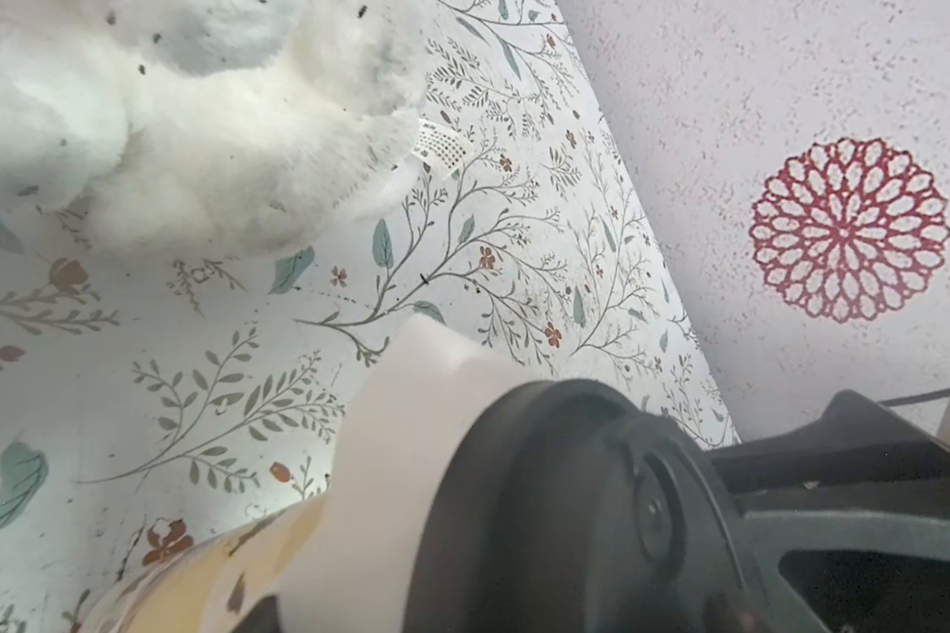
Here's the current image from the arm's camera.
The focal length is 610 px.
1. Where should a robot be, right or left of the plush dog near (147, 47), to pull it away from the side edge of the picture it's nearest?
right
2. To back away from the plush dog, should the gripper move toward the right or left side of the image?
right
